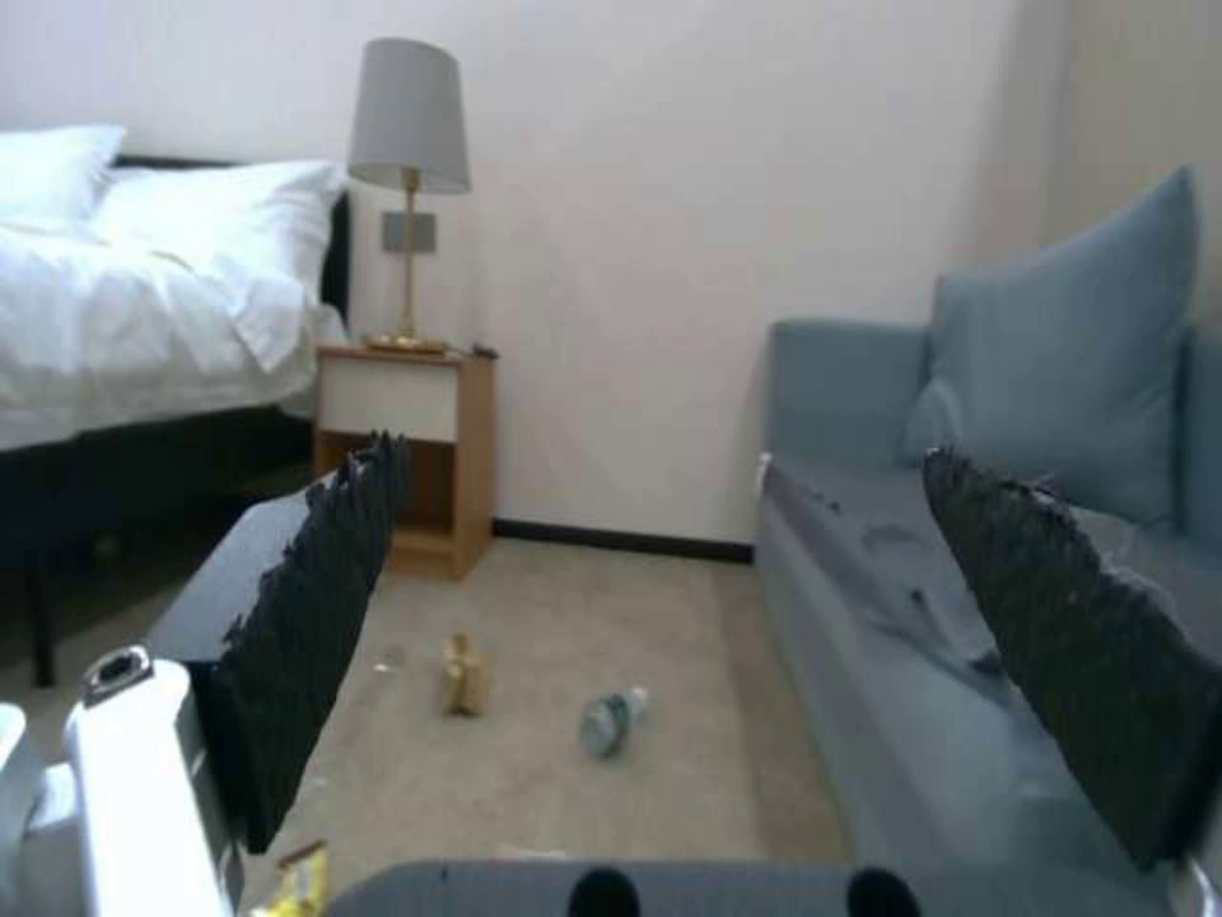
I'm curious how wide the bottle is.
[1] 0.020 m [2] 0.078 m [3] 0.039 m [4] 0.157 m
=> 2
